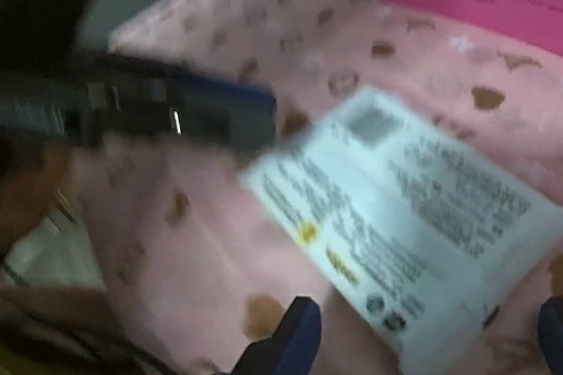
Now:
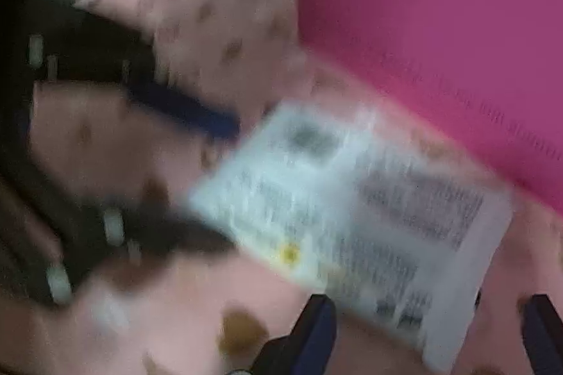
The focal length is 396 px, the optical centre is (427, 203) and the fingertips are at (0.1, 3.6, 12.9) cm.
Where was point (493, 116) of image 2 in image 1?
[558, 13]
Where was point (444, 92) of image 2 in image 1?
[518, 0]
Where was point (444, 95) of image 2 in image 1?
[519, 2]
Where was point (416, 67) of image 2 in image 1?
out of view
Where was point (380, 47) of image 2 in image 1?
out of view
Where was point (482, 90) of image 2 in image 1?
out of view
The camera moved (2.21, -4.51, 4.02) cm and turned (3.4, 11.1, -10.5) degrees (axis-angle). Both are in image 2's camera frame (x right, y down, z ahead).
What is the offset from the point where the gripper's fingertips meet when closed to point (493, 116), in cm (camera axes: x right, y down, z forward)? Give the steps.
In image 1: (558, 13)
Lens distortion: too large to triangulate
Depth by eye ≈ 17.4 cm
Right of the camera = (x - centre x) · depth / focal length = (493 - 427) · 17.4 / 396 = 2.9 cm
Down from the camera = (y - centre y) · depth / focal length = (116 - 203) · 17.4 / 396 = -3.8 cm
Offset = (right, down, depth) - fingertips = (2.9, -3.8, 17.4) - (0.1, 3.6, 12.9) = (2.8, -7.4, 4.5) cm
Between the fingers? no
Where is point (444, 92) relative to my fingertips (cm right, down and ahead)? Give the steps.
In image 1: (518, 0)
Lens distortion: too large to triangulate
Depth by eye ≈ 18.7 cm
Right of the camera ≈ 0.8 cm
Down from the camera ≈ -5.4 cm
Offset = (right, down, depth) - fingertips = (0.8, -5.4, 18.7) - (0.1, 3.6, 12.9) = (0.7, -9.0, 5.8) cm
Between the fingers? no
